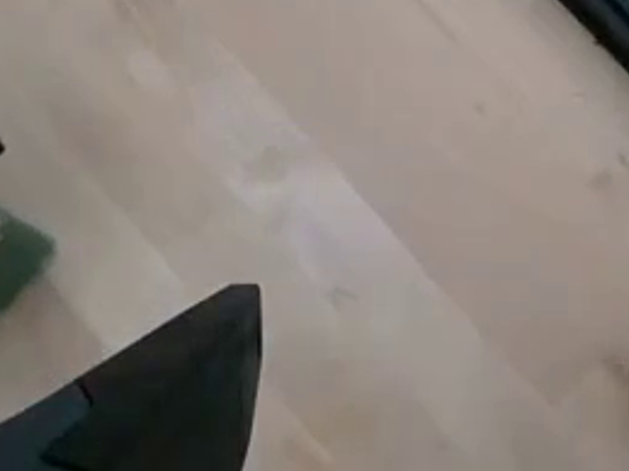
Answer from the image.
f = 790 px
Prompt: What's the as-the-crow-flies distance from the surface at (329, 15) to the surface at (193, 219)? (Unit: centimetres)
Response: around 13.0 centimetres

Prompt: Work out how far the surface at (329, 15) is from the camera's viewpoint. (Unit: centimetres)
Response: around 41.5 centimetres

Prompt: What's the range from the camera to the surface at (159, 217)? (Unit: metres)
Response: around 0.397 metres

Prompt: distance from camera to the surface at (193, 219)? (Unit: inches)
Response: around 15.6 inches

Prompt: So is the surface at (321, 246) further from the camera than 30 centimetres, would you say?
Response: yes

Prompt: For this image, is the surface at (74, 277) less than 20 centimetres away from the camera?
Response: no

